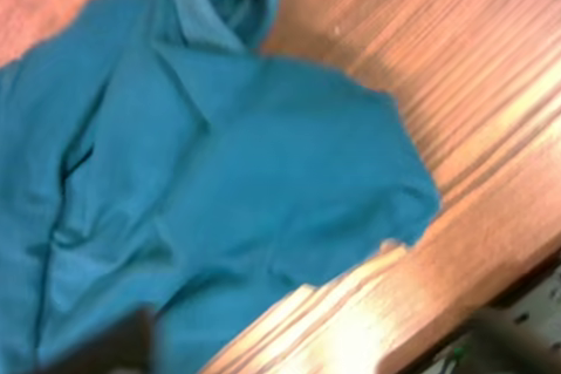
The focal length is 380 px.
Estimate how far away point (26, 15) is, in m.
0.312
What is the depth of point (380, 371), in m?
0.363
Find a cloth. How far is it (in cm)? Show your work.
Location: (191, 171)
Edges: (42, 42), (230, 340)
Span in pixels = sqrt((230 - 42)^2 + (340 - 42)^2) = 352 px
True span ≈ 30.6 cm
Distance from the camera = focal length * true span / span in pixels = 380 * 30.6 / 352 = 33.0 cm
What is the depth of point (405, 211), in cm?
31.1
